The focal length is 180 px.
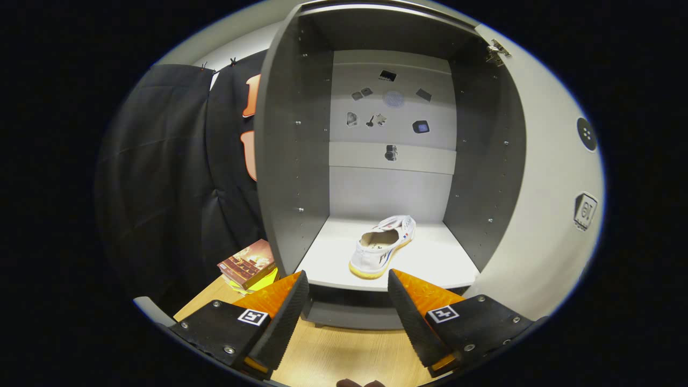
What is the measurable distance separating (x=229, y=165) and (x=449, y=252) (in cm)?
106.8

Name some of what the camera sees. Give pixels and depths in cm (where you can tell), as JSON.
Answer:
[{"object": "cabinet door", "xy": [543, 215]}, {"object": "grey shoe cabinet", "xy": [289, 161], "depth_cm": 24.8}]

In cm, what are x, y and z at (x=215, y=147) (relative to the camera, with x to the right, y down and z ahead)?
(-76.3, -34.9, 75.4)

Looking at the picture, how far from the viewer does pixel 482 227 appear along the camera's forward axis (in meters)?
0.26

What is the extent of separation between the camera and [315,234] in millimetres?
396

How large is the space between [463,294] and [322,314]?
33.5 centimetres

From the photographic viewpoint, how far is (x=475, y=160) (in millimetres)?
301

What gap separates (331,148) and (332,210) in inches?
8.17

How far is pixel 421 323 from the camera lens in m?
0.07

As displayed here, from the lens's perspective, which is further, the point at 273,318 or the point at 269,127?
the point at 269,127

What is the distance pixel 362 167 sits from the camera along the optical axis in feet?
1.52

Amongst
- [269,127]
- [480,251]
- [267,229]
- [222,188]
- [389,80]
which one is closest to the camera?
[269,127]

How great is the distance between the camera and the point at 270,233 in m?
0.22

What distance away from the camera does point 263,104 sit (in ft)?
0.52

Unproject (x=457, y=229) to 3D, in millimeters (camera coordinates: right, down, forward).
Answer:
(272, 82, 374)

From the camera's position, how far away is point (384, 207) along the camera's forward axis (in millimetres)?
494

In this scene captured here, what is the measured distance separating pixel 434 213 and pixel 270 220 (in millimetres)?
441

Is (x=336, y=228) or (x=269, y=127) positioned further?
(x=336, y=228)
